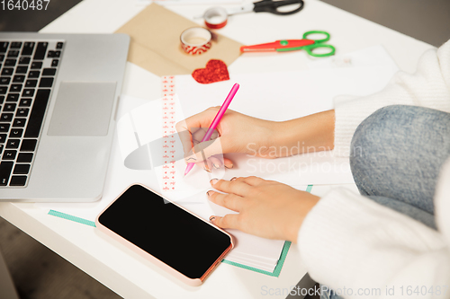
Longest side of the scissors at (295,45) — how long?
Roughly 5.4 inches
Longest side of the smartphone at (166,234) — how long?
Roughly 5.7 inches
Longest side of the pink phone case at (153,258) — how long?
Roughly 5.6 inches
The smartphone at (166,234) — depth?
Roughly 24.6 inches
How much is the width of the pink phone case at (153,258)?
Roughly 2.7 inches
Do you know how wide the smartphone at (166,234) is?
Roughly 2.8 inches
